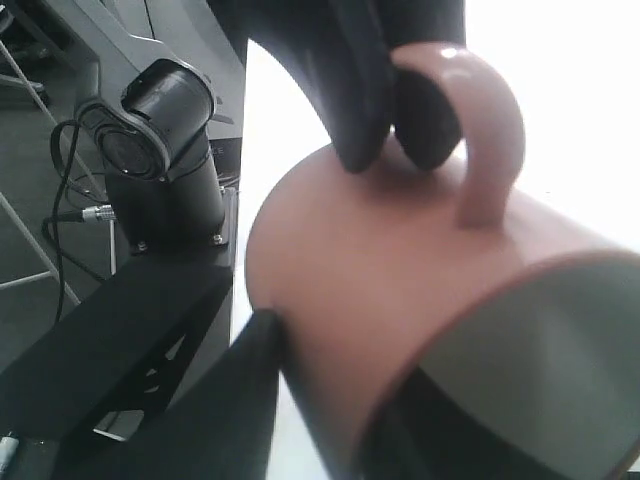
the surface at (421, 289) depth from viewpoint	9 centimeters.
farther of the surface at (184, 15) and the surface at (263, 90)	The surface at (184, 15).
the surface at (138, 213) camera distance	47 centimeters.
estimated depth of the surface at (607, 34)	72 centimeters.
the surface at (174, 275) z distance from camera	48 centimeters.
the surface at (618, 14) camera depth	76 centimeters.
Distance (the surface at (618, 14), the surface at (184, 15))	197 centimeters.
